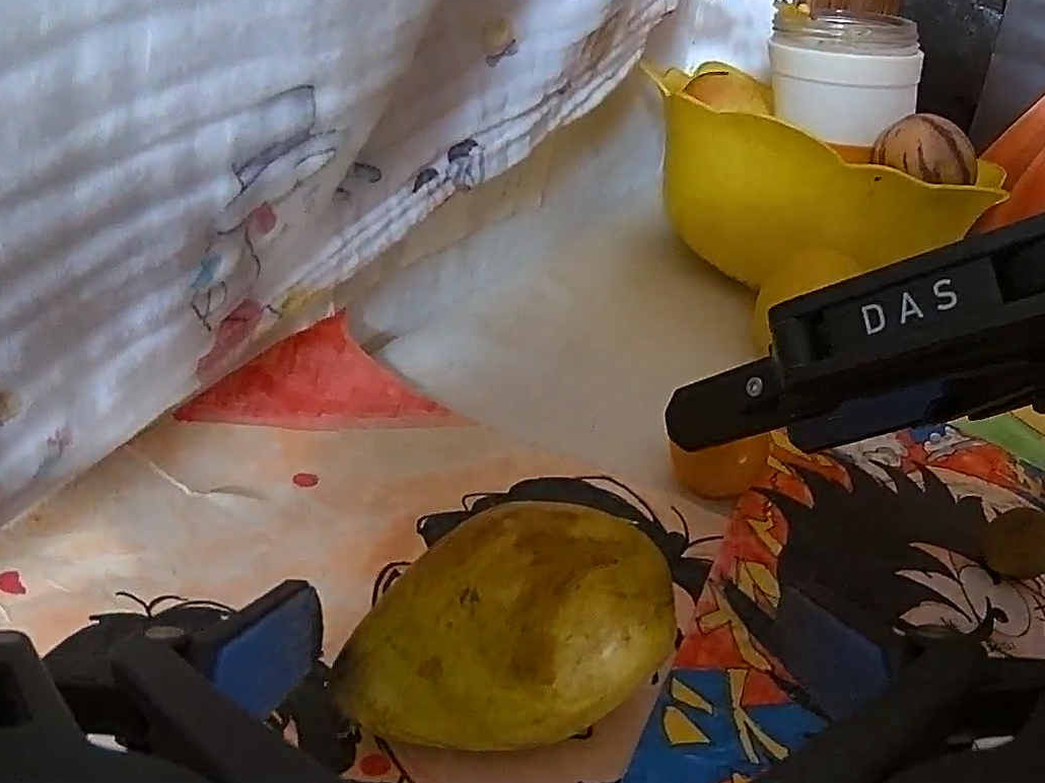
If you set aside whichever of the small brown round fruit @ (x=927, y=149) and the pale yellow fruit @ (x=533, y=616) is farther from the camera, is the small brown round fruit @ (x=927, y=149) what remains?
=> no
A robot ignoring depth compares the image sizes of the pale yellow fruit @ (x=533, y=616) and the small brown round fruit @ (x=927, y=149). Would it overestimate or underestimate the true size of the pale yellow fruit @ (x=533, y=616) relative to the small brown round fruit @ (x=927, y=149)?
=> overestimate
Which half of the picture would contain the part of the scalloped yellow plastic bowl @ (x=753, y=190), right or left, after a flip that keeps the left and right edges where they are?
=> right
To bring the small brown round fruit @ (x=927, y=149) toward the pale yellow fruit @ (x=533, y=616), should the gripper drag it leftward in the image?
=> yes
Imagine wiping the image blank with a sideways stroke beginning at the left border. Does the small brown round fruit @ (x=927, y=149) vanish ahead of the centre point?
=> no
